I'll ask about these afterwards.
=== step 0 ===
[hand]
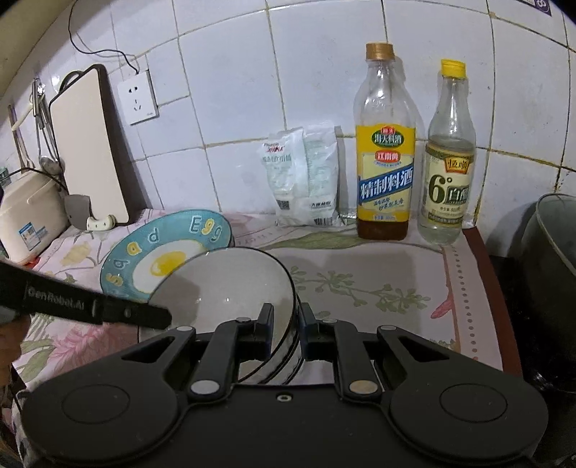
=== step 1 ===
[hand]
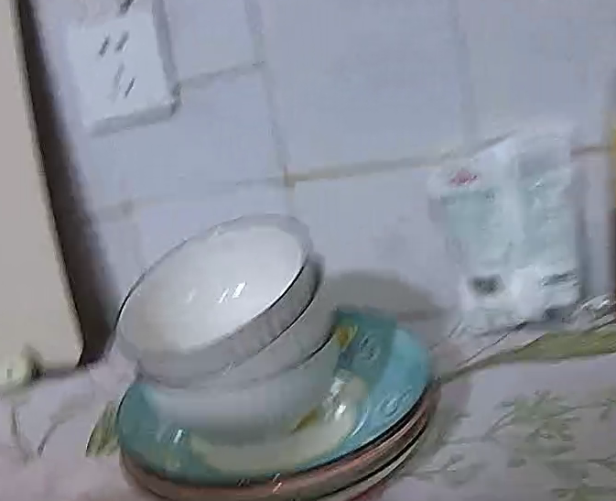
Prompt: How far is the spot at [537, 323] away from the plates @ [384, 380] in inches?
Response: 6.1

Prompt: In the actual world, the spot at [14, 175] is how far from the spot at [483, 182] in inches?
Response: 15.0

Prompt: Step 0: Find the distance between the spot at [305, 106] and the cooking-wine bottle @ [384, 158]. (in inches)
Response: 5.2

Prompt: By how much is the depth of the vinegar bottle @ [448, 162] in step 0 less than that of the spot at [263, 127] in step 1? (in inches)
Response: 10.8

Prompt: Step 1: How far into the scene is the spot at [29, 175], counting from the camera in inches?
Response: 21.3

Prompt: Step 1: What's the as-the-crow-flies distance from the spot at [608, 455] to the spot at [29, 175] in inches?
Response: 19.0

